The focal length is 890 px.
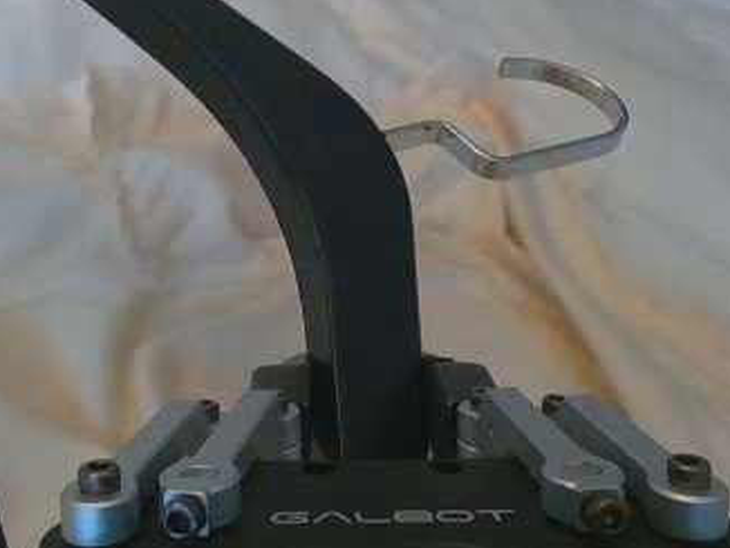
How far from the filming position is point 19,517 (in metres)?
0.243

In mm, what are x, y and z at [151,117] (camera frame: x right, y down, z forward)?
(-100, -73, 405)

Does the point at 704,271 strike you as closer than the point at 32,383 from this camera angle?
No

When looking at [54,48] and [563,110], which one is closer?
[54,48]

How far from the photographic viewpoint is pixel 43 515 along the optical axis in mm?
245

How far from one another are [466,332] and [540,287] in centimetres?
5.0

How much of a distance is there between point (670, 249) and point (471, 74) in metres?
0.151

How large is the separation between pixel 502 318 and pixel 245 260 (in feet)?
0.365

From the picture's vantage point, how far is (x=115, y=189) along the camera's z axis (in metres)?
0.348

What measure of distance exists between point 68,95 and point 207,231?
0.368 feet

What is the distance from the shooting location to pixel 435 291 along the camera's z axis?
38.2 cm

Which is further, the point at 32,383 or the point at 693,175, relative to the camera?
the point at 693,175

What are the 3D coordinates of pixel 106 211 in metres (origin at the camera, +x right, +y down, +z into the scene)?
(-0.101, -0.024, 0.339)

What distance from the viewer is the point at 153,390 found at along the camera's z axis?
0.296 meters

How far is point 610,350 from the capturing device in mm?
375

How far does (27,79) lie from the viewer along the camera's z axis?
421 millimetres

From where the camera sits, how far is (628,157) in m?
0.573
